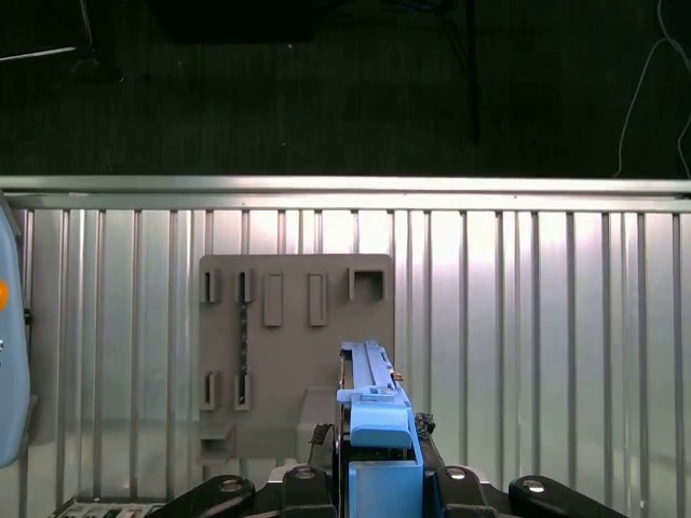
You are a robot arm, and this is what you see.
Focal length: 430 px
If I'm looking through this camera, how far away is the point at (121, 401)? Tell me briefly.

Estimated at 45.7cm.

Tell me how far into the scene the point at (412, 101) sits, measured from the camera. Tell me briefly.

Somewhere near 126.8cm.

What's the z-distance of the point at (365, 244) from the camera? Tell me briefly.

Approximately 46.5cm.

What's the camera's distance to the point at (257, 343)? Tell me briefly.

Depth: 45.0cm.

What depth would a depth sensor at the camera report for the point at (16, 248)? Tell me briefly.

Roughly 42.7cm from the viewpoint.

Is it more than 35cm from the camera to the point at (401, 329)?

yes

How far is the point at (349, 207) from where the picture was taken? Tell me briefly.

The depth is 46.6cm.

